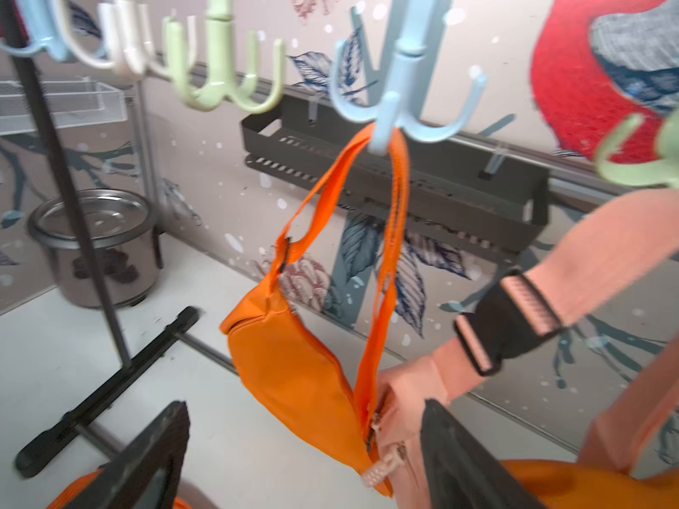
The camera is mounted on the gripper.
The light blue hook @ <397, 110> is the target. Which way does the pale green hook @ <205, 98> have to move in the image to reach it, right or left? right
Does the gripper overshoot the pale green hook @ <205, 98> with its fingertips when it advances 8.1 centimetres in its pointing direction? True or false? false
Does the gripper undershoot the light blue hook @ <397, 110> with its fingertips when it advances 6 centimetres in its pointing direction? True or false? true
